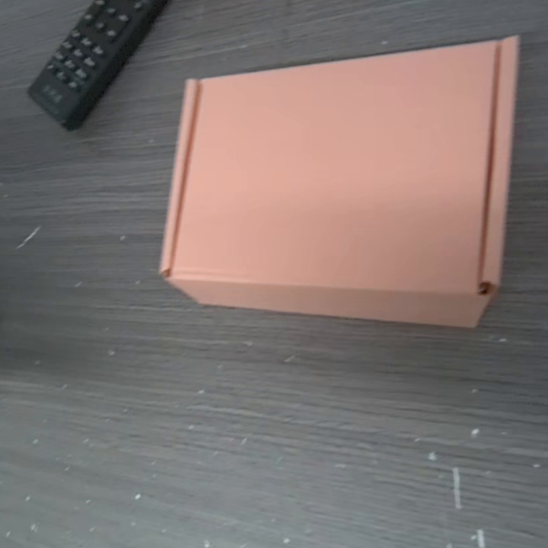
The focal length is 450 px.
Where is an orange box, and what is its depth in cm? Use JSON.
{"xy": [344, 165], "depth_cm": 20.0}
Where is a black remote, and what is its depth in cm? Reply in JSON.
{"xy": [83, 66], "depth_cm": 29.8}
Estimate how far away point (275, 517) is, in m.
0.229
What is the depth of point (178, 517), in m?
0.248
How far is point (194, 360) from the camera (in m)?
0.259
